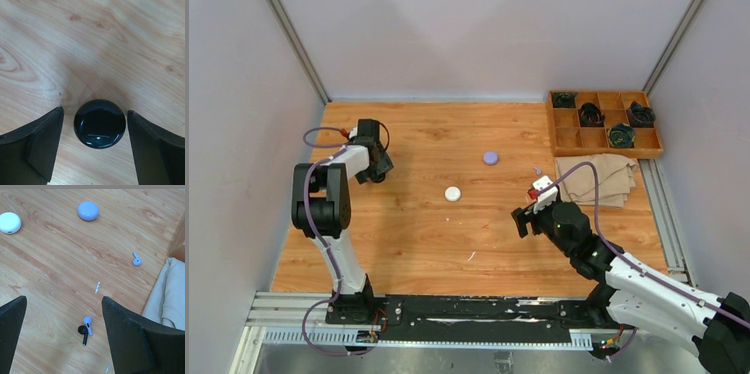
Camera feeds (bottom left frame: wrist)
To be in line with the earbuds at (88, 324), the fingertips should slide 4 cm right.
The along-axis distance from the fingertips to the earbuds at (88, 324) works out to 3 cm.
